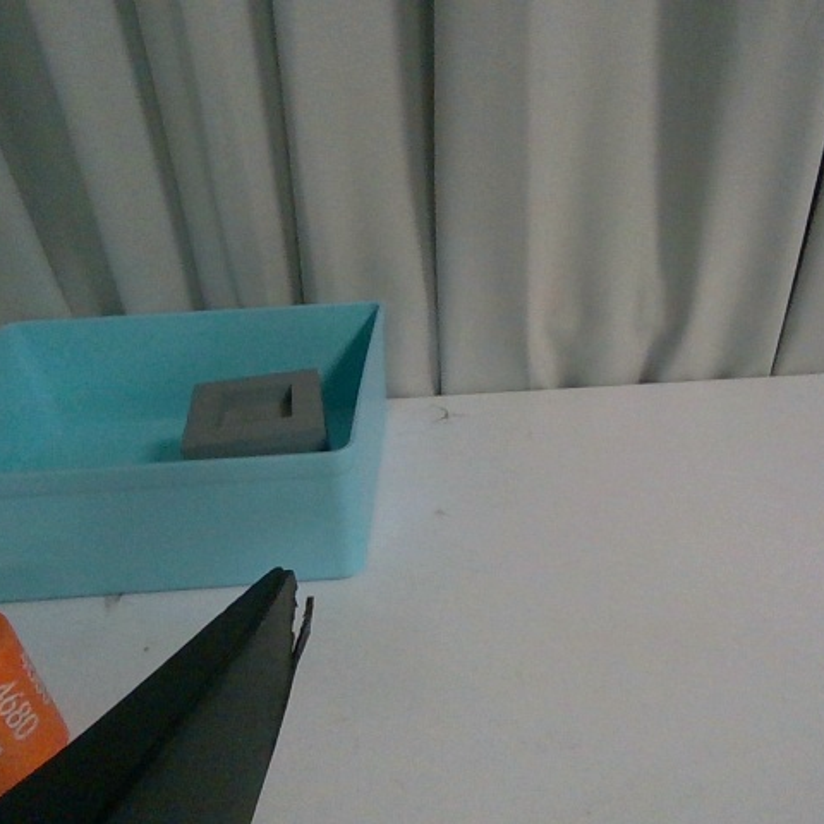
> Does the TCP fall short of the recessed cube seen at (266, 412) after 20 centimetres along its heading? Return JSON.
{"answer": true}
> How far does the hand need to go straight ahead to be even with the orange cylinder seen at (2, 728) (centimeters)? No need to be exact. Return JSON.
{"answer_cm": 12}
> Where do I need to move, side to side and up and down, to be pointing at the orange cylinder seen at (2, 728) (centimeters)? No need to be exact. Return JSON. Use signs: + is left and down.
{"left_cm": 23, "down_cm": 20}
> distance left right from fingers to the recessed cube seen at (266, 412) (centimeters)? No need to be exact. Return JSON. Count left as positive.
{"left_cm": 16}
